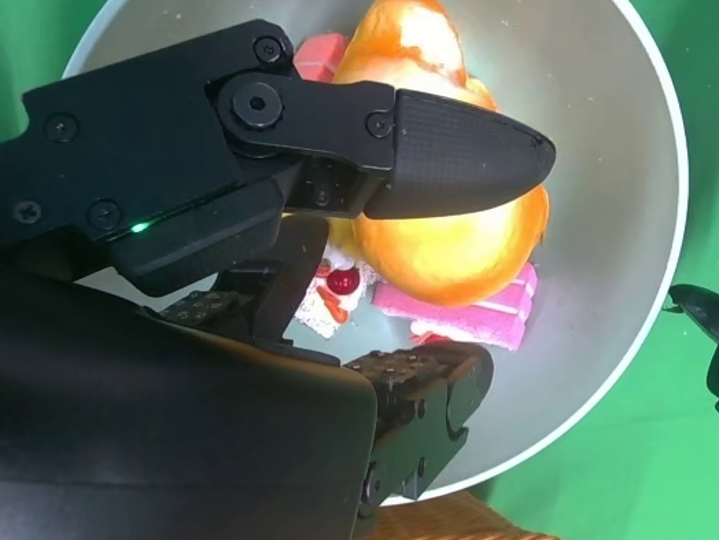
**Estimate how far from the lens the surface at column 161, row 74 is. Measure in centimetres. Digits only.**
7.2

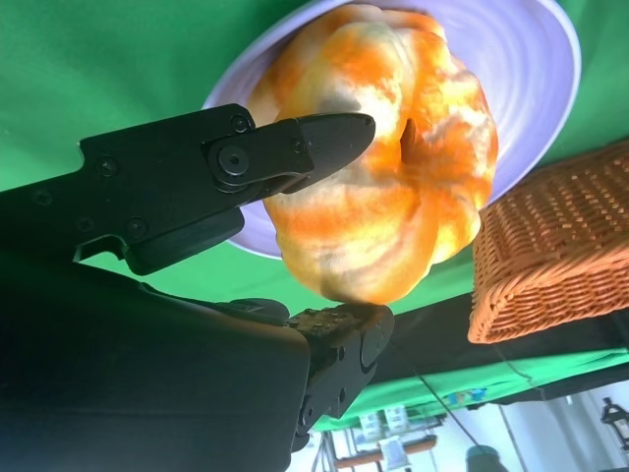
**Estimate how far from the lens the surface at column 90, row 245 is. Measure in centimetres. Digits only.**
6.8

